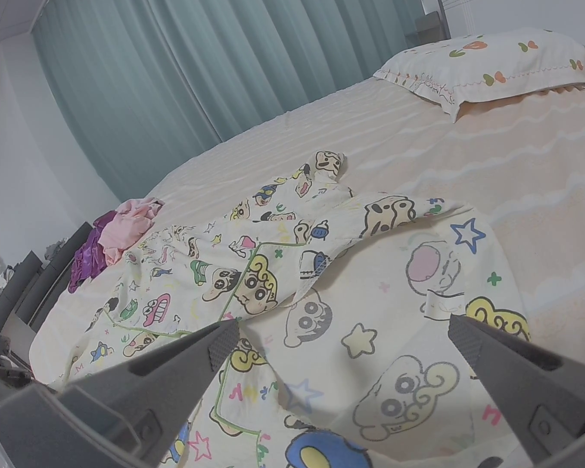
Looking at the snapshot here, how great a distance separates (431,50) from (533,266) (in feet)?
2.327

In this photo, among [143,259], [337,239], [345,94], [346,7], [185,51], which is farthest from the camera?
[185,51]

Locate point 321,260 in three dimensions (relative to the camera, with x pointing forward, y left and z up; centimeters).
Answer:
(16.6, -2.1, -2.0)

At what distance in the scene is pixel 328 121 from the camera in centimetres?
56.0

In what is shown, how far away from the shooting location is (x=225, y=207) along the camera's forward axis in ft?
1.381

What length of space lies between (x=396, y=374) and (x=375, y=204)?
0.116 metres

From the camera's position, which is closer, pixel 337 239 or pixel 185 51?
pixel 337 239

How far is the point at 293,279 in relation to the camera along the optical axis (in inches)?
7.30

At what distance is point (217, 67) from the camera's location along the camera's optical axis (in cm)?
126.9

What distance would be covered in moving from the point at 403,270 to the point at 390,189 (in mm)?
113

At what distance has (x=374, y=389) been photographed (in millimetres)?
97

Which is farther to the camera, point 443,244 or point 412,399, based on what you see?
point 443,244

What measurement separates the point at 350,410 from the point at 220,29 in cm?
178.6

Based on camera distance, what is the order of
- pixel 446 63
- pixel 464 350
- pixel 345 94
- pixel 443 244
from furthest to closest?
pixel 345 94, pixel 446 63, pixel 443 244, pixel 464 350

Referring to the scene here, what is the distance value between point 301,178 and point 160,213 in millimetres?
619

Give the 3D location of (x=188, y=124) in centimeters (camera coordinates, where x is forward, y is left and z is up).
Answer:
(159.3, 84.8, 82.7)

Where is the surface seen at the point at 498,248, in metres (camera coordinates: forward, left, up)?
(0.096, -0.119, -0.012)

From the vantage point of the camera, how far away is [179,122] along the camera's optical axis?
62.55 inches

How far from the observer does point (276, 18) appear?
39.56 inches

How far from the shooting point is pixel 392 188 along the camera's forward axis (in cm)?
21.8

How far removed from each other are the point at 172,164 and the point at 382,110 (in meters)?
1.986

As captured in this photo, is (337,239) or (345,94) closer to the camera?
(337,239)

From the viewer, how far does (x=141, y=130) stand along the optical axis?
1701 millimetres
